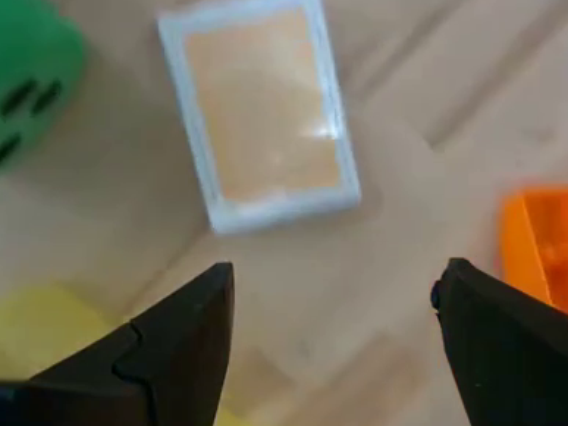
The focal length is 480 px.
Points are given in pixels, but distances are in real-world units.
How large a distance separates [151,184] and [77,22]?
2.94 inches

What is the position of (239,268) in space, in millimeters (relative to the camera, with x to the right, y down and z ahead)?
(-21, 26, 228)

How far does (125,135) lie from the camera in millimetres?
210

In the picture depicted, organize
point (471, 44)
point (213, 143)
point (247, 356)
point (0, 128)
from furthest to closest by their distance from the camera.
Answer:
point (247, 356), point (471, 44), point (213, 143), point (0, 128)

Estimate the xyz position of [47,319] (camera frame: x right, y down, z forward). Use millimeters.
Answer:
(-110, 49, 223)

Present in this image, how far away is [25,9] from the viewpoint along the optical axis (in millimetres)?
142

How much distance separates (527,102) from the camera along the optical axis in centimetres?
22.4

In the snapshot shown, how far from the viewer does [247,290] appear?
23.1 centimetres

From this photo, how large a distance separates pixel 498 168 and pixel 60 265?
8.36 inches

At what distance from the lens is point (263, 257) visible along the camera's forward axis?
0.228m

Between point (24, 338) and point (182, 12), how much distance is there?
165 millimetres

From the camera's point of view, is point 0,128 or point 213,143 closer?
point 0,128

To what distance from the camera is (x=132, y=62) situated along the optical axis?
203 millimetres

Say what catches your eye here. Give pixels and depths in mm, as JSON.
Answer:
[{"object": "card pack", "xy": [259, 105], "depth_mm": 194}]

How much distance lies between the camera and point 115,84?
8.06 inches

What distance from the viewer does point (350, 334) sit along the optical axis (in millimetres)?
241

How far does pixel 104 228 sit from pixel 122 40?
0.083 meters

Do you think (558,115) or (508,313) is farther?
(558,115)
